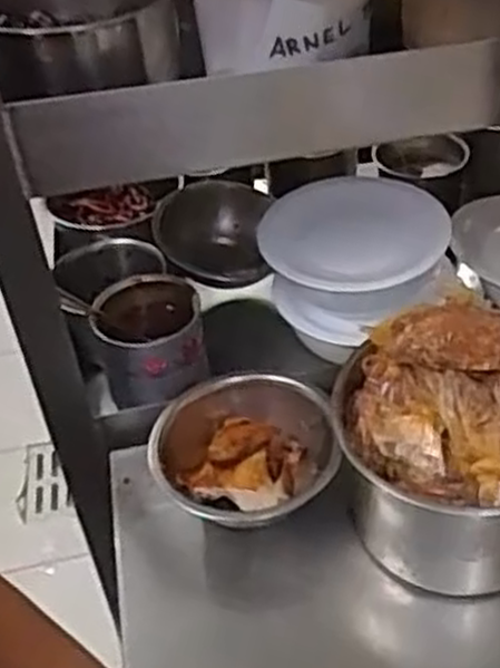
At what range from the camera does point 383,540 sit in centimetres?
66.9

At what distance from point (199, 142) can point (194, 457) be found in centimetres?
28.2

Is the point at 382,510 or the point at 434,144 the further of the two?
the point at 434,144

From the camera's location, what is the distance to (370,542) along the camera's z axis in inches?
26.96

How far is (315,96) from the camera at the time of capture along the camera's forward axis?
61.9cm

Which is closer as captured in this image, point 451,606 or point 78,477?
point 451,606

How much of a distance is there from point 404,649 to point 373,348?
0.23 meters

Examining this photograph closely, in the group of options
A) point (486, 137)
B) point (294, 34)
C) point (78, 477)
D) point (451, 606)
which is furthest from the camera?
point (486, 137)

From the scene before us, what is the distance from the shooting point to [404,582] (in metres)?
0.68

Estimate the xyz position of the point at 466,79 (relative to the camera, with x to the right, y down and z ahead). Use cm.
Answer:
(16.5, -19.4, 63.4)

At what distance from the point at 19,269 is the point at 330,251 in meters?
0.30

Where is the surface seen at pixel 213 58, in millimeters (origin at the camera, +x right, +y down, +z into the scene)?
(-28, -208, 644)

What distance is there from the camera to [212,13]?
0.62 metres

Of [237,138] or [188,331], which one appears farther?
[188,331]

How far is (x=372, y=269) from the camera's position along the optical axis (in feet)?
2.67

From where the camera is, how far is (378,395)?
0.67m

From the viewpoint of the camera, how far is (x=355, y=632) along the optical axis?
2.284 ft

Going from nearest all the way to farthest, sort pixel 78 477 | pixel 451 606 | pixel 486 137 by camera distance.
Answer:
pixel 451 606
pixel 78 477
pixel 486 137

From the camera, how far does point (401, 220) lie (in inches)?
33.76

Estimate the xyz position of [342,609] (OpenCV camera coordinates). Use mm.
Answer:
(73, 208, 690)

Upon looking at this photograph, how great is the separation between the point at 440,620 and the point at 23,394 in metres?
1.56

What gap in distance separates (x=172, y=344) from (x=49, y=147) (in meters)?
0.25

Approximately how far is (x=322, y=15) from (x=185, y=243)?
1.561 feet
